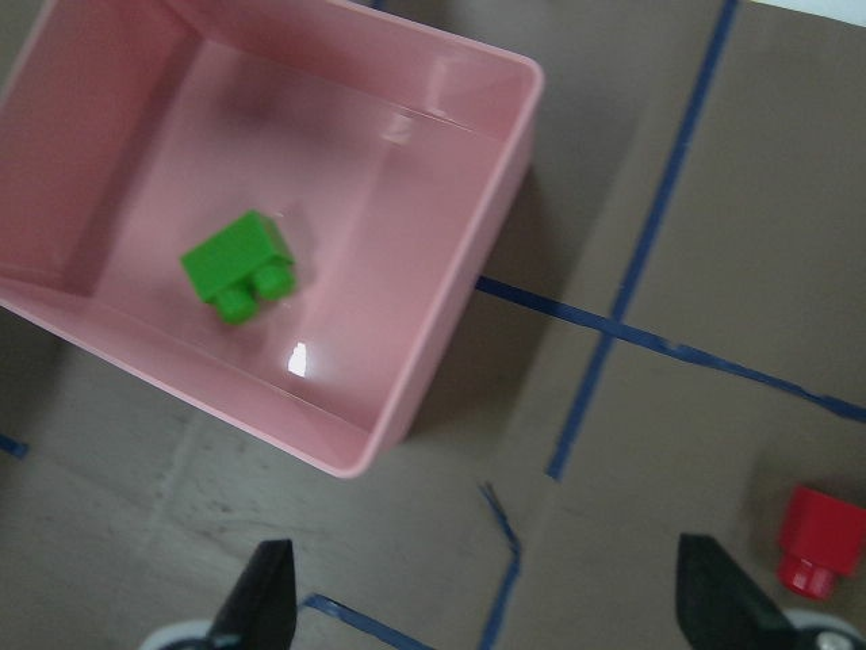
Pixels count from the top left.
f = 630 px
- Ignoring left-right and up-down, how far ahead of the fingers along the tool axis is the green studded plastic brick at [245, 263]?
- About 268mm
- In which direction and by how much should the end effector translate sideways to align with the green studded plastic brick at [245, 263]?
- 139mm to the left
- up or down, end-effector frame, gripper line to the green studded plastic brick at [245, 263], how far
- 70mm up
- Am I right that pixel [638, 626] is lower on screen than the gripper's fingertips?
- Yes
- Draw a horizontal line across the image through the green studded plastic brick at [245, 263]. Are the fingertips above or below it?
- Below
